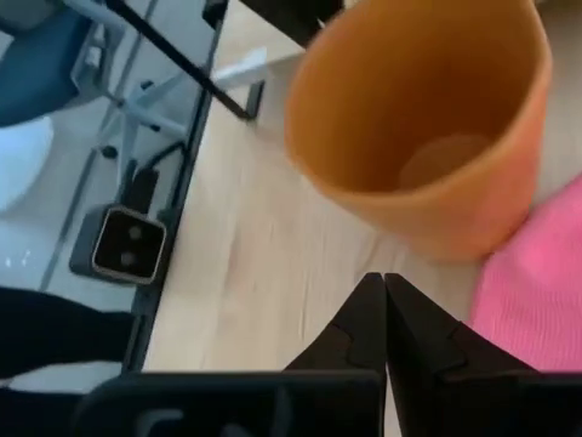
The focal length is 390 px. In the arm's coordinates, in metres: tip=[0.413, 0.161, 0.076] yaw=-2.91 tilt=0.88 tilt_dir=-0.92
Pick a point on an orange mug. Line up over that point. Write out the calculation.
Orange mug: at (415, 119)
Spot straight below the gripper: (456, 332)
Offset right in the image ~ -0.002 m
Offset up in the image ~ 0.097 m
Image right, in the arm's axes = (cos(yaw), sin(yaw)) = (cos(-2.91), sin(-2.91)) = (-0.973, -0.230)
Image up, in the arm's axes = (-sin(yaw), cos(yaw)) = (0.230, -0.973)
Move = offset right * image right + offset up * image up = -0.002 * (-0.973, -0.230) + 0.097 * (0.230, -0.973) = (0.024, -0.094) m
Goal = tip + move = (0.413, 0.161) + (0.024, -0.094) = (0.437, 0.067) m
Distance to move = sqrt(0.024**2 + (-0.094)**2) = 0.097 m
Lined up before the move (within 0.02 m)? 0.097 >= 0.02, so no
